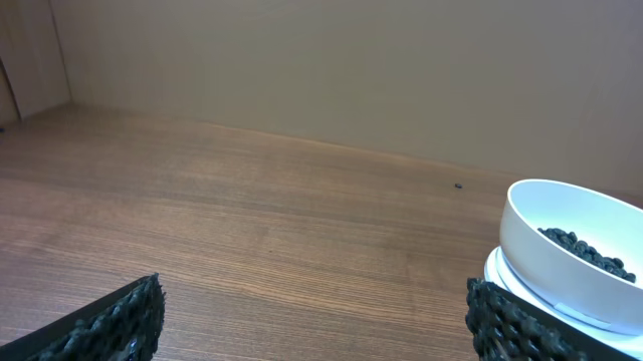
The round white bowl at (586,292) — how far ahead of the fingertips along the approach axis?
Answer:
That'd be 111 mm.
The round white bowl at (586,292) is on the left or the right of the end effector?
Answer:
For the round white bowl at (586,292), it's right.
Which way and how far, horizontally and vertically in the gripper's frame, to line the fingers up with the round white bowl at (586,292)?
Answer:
Move the gripper 198 mm right and 109 mm down.
